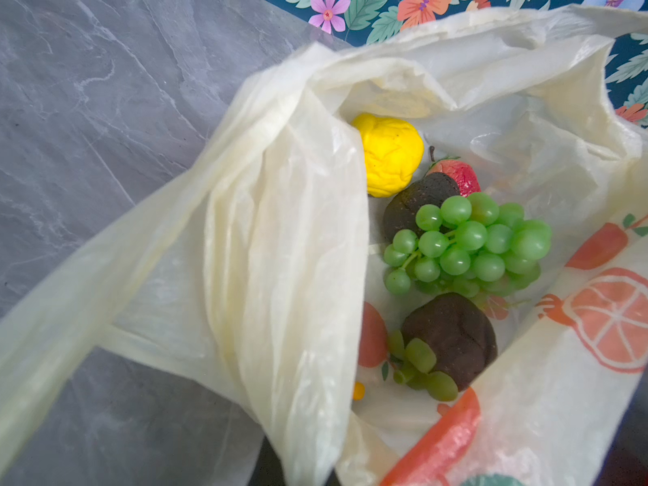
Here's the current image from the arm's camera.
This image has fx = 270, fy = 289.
[INFO] depth reading for the surface at (x=224, y=405) (mm): 143
[INFO] nearest to cam (the surface at (x=181, y=384)|the red strawberry @ (x=459, y=176)): surface at (x=181, y=384)
[INFO] farthest of the surface at (x=248, y=17) and the yellow lemon @ (x=389, y=154): surface at (x=248, y=17)
